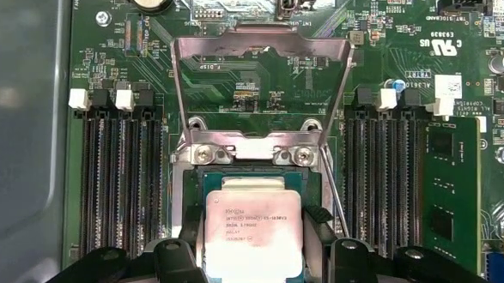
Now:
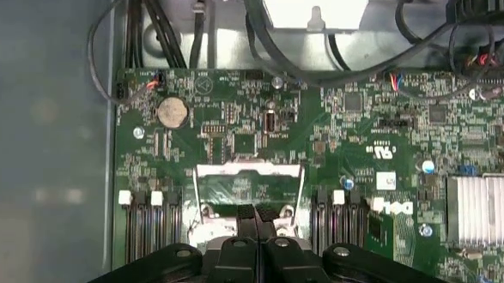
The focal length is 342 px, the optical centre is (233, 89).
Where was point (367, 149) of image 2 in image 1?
[422, 43]
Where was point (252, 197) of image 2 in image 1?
[262, 108]
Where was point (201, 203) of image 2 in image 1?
[188, 115]
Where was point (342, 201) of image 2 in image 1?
[392, 104]
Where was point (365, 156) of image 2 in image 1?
[419, 52]
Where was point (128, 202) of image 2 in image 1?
[83, 106]
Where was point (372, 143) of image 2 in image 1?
[428, 35]
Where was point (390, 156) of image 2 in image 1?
[453, 53]
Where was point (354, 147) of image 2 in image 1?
[403, 40]
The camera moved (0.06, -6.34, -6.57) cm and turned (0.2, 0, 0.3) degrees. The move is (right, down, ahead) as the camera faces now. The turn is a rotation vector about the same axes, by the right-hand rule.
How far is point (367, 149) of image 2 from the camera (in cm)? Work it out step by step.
Match in image 1: (422, 43)
Lens distortion: small
With the camera's turn undone = (422, 43) rotated by (-0.2, 0, -0.3) degrees = (422, 43)
Shift in y = 43 − 149 = -106 px
Pixels from centre = 43 − 89 = -46 px
Depth = (focal length × move down − pixels from centre × move ahead) ÷ shift = (342 × (-6.34) − (-46) × (-6.57)) ÷ (-106) = (-2168.28 − 302.22) ÷ (-106) = -2470.5 ÷ (-106) = 23.3 cm
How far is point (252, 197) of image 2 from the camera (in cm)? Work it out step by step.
Match in image 1: (262, 108)
Lens distortion: small
With the camera's turn undone = (262, 108) rotated by (-0.2, 0, -0.3) degrees = (262, 109)
Shift in y = 109 − 197 = -88 px
Pixels from centre = 109 − 89 = 20 px
Depth = (focal length × move down − pixels from centre × move ahead) ÷ shift = (342 × (-6.34) − 20 × (-6.57)) ÷ (-88) = (-2168.28 − (-131.4)) ÷ (-88) = -2036.88 ÷ (-88) = 23.1 cm
